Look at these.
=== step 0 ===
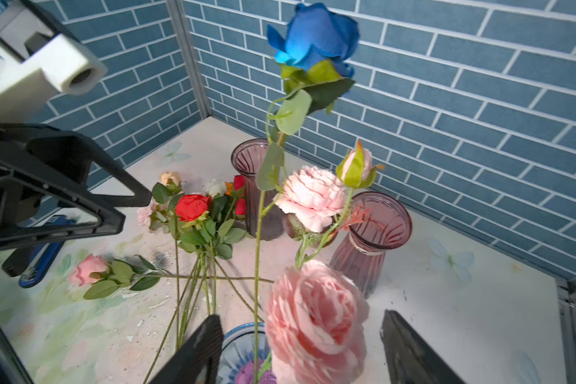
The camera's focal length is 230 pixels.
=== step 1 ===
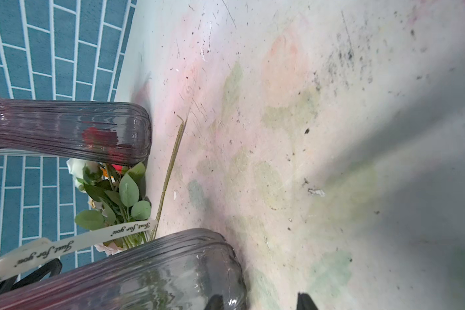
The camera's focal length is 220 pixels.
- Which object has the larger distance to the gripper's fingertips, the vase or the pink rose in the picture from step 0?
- the vase
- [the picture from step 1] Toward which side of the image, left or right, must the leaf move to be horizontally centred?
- right
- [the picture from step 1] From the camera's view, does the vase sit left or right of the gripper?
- left
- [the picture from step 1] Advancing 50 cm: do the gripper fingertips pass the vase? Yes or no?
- yes
